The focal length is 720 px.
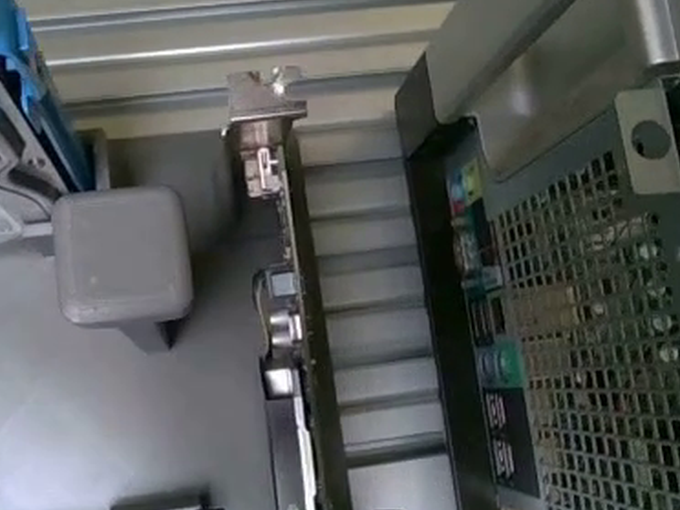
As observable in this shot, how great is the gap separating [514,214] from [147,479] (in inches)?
6.60

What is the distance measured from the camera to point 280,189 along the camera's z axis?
215 millimetres

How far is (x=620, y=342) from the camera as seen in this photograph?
0.20m

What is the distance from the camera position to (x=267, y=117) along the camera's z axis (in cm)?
17.5

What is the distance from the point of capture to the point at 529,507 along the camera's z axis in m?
0.26

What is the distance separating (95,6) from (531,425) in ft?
0.81

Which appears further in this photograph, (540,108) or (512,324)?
(512,324)

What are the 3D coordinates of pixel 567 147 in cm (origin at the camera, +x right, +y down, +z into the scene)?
(6.3, -3.0, 21.2)

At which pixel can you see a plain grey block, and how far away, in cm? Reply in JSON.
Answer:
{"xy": [123, 256], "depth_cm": 14.8}

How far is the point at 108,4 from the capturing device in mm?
312

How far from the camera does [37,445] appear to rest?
0.27 m

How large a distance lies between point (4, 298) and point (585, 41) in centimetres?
22.3

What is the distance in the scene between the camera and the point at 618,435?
202mm

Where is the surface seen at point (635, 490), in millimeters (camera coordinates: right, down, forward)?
(77, 62, 199)

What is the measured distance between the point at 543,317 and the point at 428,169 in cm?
9.3

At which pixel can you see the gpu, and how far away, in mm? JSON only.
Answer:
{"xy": [297, 368], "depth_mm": 214}

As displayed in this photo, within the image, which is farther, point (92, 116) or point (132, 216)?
point (92, 116)

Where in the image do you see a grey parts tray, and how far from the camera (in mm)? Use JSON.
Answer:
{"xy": [10, 368], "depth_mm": 268}

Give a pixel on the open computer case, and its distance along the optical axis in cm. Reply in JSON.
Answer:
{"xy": [605, 368], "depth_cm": 20.5}

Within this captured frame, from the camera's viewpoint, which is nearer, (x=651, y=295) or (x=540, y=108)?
(x=651, y=295)

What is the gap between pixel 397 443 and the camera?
29.7 cm
